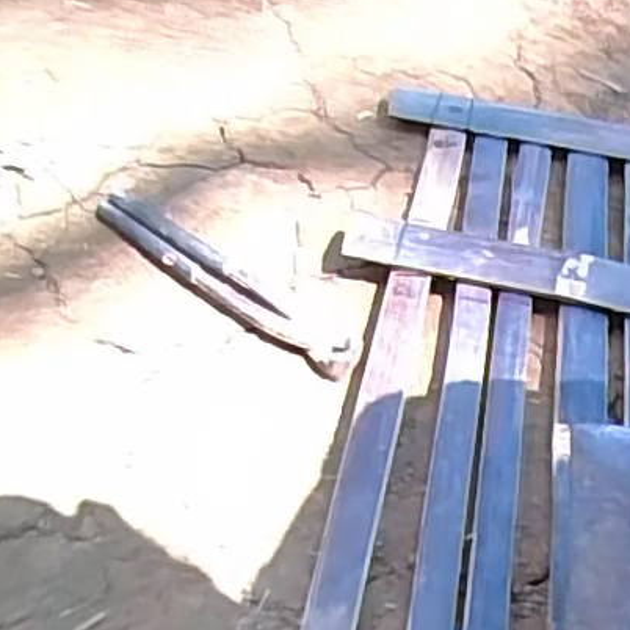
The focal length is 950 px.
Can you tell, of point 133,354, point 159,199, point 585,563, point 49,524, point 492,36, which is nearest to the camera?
point 585,563

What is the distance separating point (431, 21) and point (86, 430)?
1.639 ft

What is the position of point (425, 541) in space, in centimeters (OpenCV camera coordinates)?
(5.8, 11.9, 49.8)

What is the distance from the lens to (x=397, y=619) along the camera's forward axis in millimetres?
495

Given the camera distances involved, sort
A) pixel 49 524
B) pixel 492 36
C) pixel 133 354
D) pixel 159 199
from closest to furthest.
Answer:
pixel 49 524
pixel 133 354
pixel 159 199
pixel 492 36

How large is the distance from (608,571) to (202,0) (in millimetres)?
651

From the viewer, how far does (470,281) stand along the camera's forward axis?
62.7 centimetres

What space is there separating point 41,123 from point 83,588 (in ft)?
1.265

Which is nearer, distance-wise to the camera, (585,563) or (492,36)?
(585,563)

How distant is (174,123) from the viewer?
743 mm

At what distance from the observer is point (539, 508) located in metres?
0.540

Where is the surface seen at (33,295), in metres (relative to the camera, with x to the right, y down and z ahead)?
(-0.184, -0.013, 0.631)

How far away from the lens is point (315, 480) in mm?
548

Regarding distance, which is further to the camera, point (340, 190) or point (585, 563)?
point (340, 190)

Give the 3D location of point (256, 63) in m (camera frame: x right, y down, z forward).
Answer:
(-0.049, -0.211, 0.802)

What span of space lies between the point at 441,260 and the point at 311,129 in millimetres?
189

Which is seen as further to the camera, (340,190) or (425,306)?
(340,190)

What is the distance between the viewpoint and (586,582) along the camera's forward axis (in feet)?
1.452

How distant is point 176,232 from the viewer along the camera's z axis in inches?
25.78

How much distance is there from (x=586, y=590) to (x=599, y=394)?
0.528ft

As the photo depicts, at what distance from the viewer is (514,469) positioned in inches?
21.09

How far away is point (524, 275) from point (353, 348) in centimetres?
12.8

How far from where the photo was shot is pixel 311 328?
609mm
